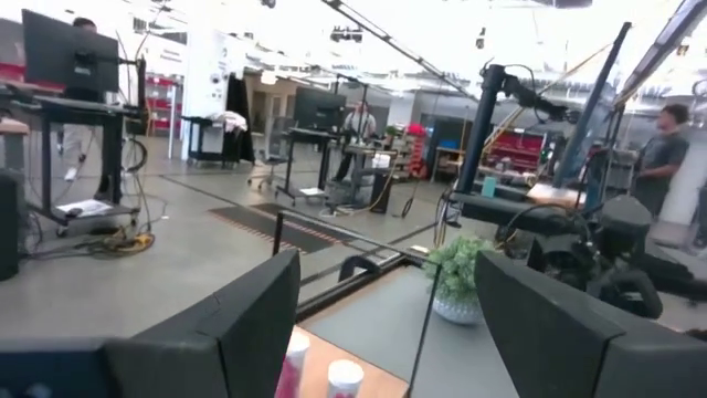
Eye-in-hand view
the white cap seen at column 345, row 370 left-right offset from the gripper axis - 2 cm to the left.
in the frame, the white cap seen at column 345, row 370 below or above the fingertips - Below.
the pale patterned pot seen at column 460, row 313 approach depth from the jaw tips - 33 cm.
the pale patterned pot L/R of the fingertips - Right.
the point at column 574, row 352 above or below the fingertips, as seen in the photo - Below.
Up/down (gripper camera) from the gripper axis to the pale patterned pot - Down.
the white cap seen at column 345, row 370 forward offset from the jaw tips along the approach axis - 14 cm.
